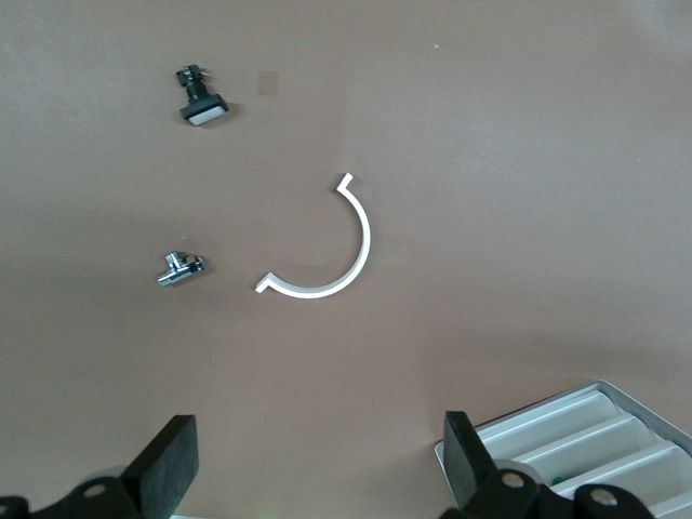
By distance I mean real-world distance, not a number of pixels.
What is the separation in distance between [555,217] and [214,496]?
65.2cm

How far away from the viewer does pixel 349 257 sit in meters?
0.574

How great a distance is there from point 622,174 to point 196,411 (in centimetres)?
69.2

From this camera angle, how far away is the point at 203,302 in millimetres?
570

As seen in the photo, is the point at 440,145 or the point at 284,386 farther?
the point at 284,386

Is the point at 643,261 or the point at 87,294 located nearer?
the point at 87,294

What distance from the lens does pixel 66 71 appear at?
0.496 metres

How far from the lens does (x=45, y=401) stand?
0.581 meters

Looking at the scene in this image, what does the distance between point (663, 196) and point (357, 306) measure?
0.464 metres

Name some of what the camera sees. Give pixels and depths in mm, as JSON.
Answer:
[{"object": "cabinet", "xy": [606, 438], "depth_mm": 554}]

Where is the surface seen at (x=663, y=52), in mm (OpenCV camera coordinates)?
(415, -280, 551)

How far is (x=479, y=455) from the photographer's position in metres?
0.117

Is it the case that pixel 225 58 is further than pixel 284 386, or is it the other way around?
pixel 284 386

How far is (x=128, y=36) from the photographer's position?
0.493 m

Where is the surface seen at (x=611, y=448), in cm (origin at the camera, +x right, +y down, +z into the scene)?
(35.1, 24.6, 55.6)

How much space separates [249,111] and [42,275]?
0.345 meters

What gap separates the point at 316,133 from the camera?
0.535 m

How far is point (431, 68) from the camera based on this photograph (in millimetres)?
531
